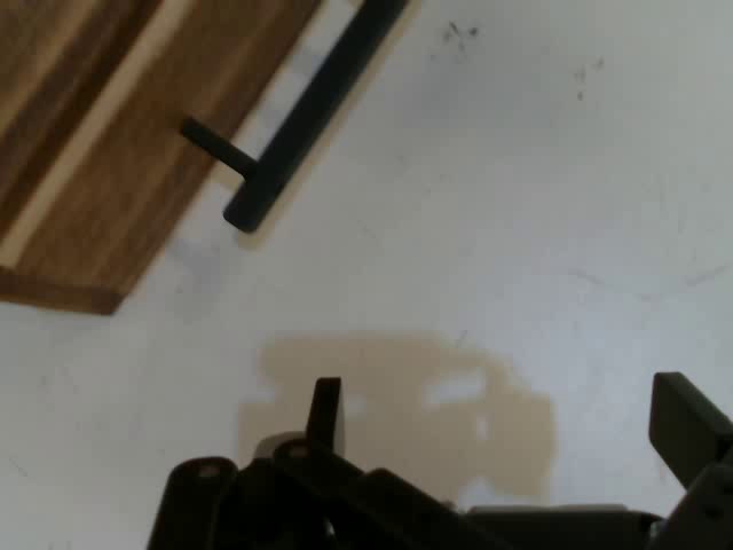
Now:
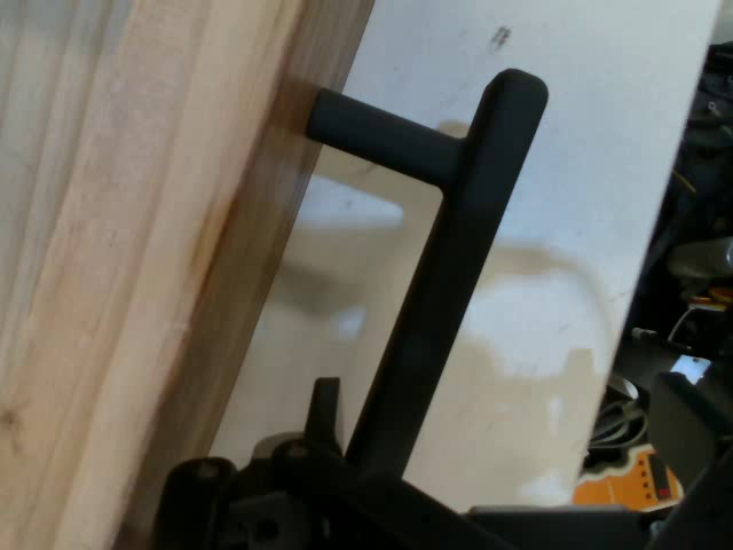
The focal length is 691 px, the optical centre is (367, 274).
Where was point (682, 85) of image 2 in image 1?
out of view
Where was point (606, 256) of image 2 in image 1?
out of view
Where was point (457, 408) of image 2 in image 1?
out of view
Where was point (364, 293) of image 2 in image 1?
out of view
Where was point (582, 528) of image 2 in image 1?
on the gripper
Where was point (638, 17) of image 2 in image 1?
out of view
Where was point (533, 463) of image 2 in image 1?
out of view
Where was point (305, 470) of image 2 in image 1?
on the gripper
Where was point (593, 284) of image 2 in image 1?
out of view
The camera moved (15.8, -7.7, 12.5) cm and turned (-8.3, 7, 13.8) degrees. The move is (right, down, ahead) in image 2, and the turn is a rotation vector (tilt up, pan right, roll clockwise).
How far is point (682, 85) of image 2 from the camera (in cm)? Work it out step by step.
Match in image 1: out of view, so can't triangulate
Depth by eye: about 23.8 cm
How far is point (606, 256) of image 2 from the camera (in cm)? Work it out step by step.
Match in image 1: out of view, so can't triangulate
Depth by eye: about 24.0 cm
